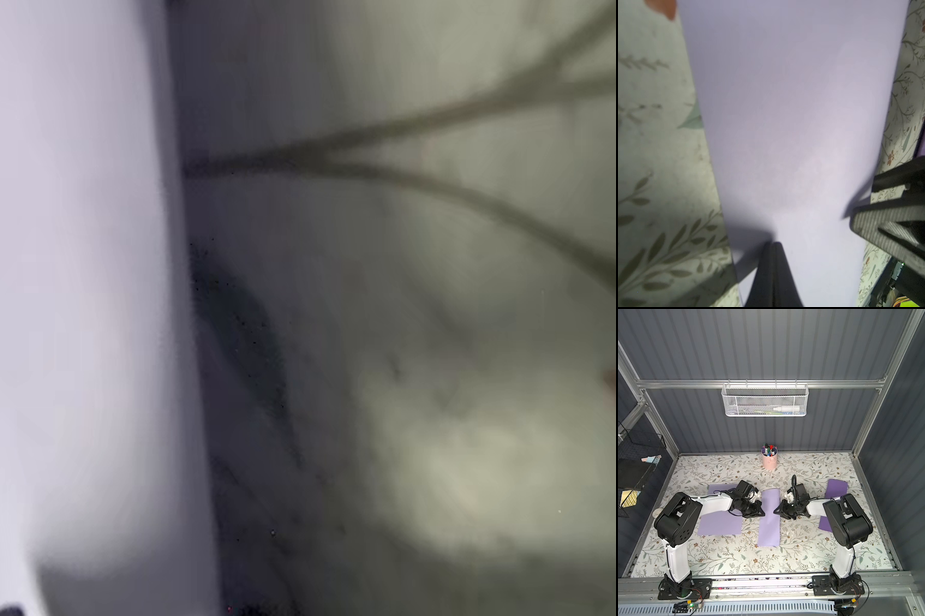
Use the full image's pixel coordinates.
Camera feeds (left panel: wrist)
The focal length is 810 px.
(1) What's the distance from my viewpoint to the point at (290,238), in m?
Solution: 0.080 m
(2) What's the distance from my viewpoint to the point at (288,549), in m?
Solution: 0.096 m
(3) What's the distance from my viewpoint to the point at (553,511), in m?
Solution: 0.074 m
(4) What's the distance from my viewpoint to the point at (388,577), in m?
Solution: 0.088 m
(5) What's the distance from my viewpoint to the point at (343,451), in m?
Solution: 0.086 m
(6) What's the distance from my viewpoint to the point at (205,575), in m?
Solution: 0.099 m
